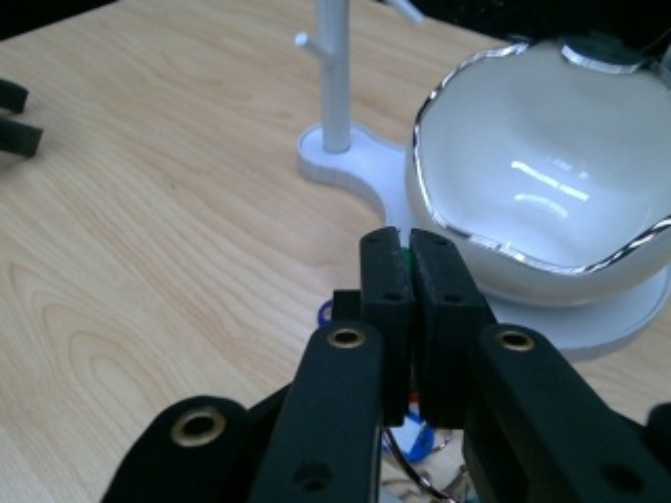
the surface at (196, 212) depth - 0.32 m
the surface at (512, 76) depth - 0.24 m
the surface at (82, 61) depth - 0.47 m
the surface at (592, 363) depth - 0.22 m
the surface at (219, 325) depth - 0.25 m
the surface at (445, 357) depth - 0.08 m
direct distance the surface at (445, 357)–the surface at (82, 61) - 0.52 m
